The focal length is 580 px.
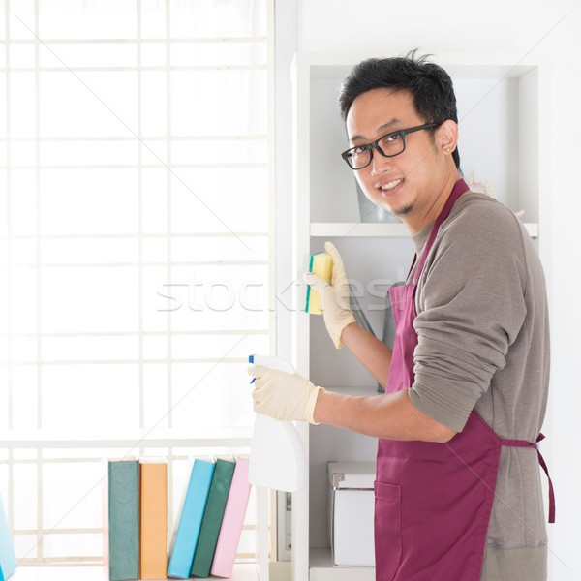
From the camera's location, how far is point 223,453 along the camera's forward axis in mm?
1759

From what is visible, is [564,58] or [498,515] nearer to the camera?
[498,515]

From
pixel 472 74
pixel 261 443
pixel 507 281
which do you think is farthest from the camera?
pixel 472 74

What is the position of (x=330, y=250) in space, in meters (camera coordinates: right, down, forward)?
(0.10, -0.10, 1.43)

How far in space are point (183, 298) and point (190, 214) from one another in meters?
0.25

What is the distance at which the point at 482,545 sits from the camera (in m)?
0.97

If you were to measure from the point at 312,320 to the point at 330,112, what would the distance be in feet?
1.92

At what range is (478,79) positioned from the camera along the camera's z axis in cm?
163

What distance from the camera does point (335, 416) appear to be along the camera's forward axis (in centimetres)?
106

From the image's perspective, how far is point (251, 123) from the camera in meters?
1.69

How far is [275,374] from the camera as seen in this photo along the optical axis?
1148 mm

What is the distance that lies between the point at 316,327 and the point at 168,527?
30.7 inches

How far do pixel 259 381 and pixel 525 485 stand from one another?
1.71 feet

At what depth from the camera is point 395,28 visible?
5.40 ft

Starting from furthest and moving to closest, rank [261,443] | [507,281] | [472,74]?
[472,74] → [261,443] → [507,281]

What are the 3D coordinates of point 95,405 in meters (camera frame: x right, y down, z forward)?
(-0.58, 0.34, 1.71)

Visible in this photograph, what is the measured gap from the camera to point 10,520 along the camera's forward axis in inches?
67.3

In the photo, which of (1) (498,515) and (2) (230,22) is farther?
(2) (230,22)

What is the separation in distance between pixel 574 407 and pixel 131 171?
1.47 m

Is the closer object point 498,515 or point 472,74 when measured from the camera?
point 498,515

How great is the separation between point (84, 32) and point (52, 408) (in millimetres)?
1109

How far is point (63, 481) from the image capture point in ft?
5.65

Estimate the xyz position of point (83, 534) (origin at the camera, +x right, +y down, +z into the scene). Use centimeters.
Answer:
(-62, 72, 172)
